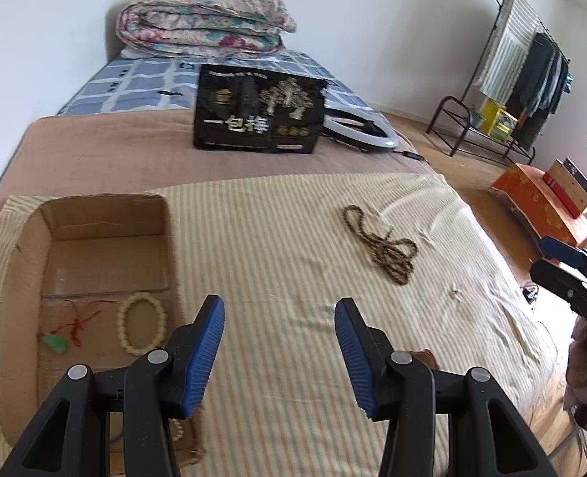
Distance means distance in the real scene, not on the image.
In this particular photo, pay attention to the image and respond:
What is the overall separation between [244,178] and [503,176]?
1777mm

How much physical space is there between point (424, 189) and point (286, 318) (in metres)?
0.438

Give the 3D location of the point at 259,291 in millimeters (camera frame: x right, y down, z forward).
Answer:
(-37, 58, 304)

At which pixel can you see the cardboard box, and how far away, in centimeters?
[104,226], 27.0 centimeters

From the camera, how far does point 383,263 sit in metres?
0.373

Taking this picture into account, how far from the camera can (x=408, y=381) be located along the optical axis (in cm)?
6.6

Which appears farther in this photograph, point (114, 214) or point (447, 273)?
point (447, 273)

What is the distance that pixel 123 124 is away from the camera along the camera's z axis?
0.455m

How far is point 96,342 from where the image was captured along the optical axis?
20.7 centimetres

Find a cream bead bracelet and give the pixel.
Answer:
(139, 323)

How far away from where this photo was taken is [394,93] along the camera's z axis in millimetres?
1860

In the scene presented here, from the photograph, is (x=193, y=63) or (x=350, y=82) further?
(x=350, y=82)

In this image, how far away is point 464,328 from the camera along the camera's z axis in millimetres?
341

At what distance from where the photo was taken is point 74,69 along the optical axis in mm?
526

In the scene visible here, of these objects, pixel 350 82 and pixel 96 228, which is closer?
pixel 96 228

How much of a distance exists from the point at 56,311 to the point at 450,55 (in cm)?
258.9

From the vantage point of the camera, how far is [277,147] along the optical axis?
500mm

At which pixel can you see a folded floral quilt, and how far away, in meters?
(203, 22), 0.827 meters

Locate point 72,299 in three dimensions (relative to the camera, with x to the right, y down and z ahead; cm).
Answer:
(-22.8, 6.6, 22.0)

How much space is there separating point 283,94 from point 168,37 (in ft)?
2.612

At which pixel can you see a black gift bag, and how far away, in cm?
(259, 113), 45.2 cm

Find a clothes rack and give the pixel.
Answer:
(518, 63)

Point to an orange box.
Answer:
(544,205)
